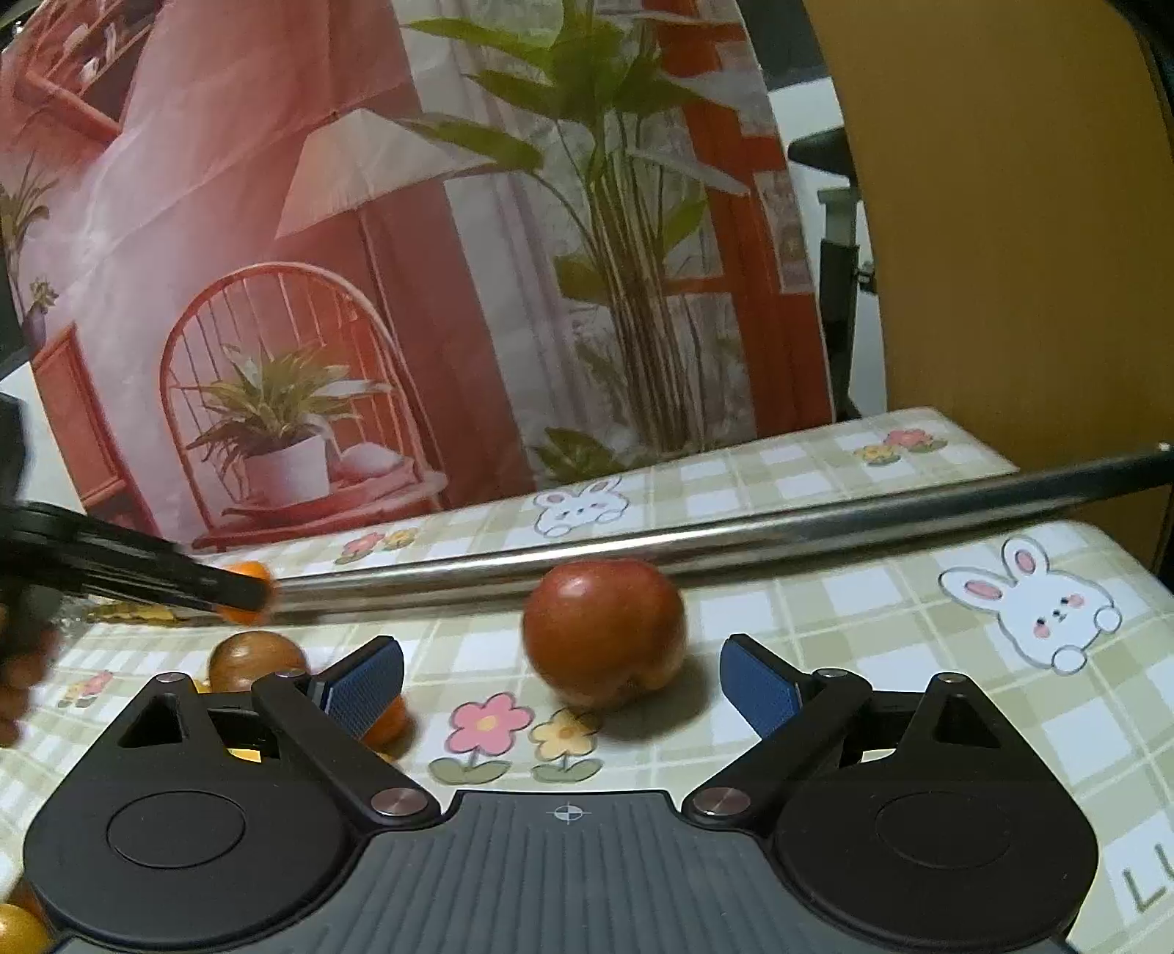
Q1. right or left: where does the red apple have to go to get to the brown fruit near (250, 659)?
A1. left

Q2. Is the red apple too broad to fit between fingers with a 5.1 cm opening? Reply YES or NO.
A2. YES

